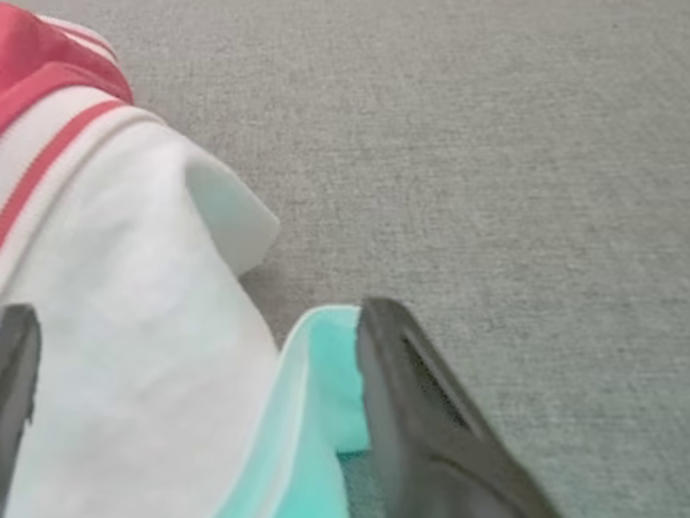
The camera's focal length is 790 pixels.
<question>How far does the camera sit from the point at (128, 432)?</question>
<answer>13.0 cm</answer>
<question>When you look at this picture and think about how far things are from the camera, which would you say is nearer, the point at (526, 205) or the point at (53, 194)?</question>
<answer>the point at (53, 194)</answer>
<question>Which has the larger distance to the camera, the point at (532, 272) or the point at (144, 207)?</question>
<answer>the point at (532, 272)</answer>
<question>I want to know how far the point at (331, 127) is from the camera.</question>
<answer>23.3 cm</answer>
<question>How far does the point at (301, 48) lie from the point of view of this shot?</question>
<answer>27.6 cm</answer>
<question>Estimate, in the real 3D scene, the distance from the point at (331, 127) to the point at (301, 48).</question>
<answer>5.6 cm</answer>
